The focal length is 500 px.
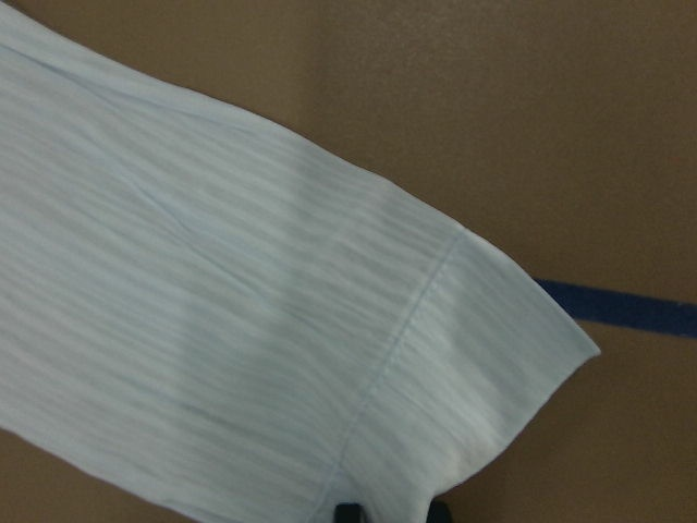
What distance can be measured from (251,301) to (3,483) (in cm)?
9.8

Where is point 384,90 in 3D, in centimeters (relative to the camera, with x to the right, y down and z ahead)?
(1.0, -5.0, 15.0)

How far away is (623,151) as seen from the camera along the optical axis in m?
0.147

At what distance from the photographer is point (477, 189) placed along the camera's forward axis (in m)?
0.149

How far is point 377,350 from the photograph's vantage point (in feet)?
0.492

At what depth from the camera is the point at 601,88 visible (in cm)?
14.7

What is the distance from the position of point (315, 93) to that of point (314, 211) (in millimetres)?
36

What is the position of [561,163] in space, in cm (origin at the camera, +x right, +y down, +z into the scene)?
(6.2, -2.8, 14.8)

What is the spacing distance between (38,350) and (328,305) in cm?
9.2

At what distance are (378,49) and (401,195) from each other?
0.144 feet

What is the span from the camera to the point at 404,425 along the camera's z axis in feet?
0.486

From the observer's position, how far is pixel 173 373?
0.155 metres

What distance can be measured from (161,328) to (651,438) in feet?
0.494

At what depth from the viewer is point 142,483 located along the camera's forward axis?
15.5cm

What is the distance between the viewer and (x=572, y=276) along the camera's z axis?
0.486 feet

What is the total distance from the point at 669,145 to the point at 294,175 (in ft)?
0.362

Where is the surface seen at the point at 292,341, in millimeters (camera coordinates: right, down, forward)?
(-17, 25, 153)

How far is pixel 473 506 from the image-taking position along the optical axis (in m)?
0.151
